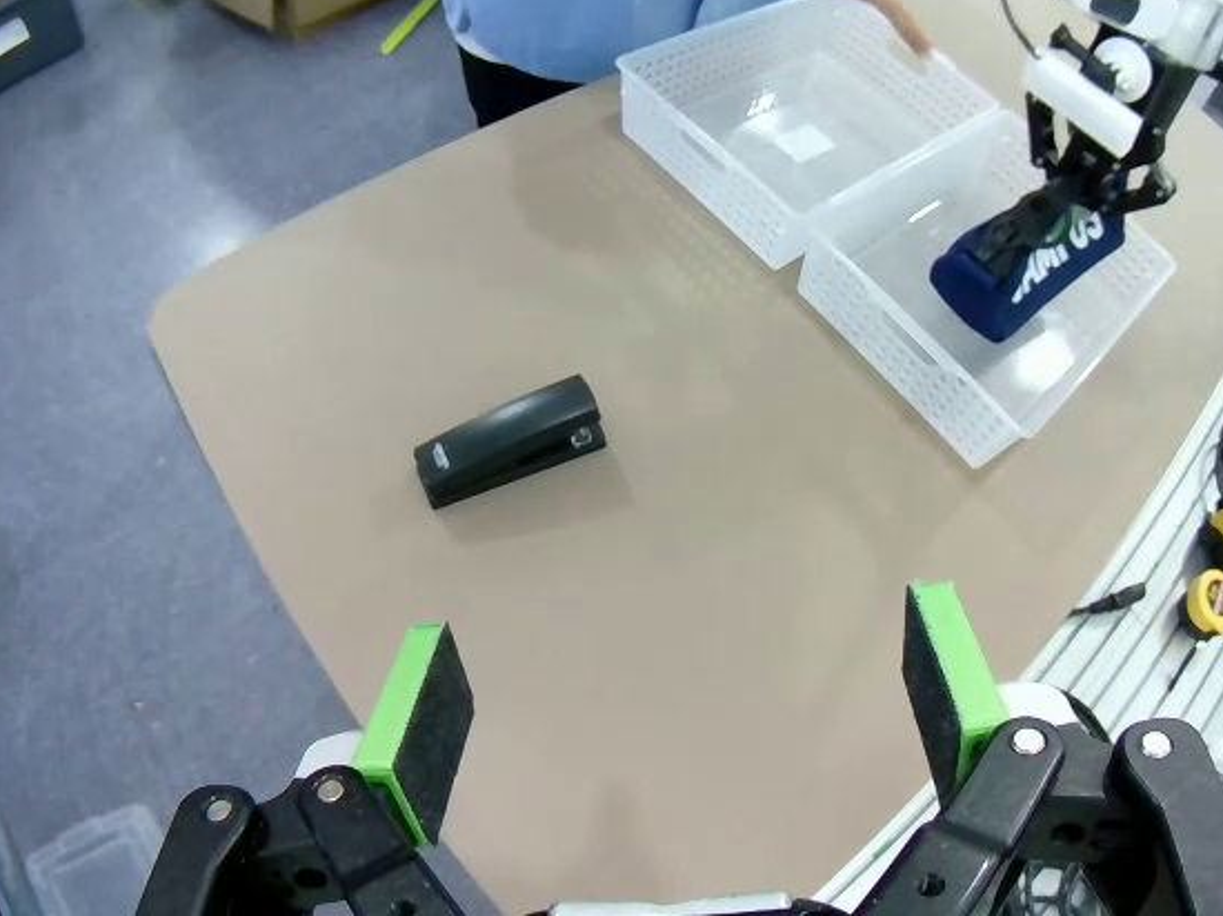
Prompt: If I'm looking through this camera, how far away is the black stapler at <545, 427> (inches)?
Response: Around 18.8 in.

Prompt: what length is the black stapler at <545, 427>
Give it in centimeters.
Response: Around 11.4 cm.

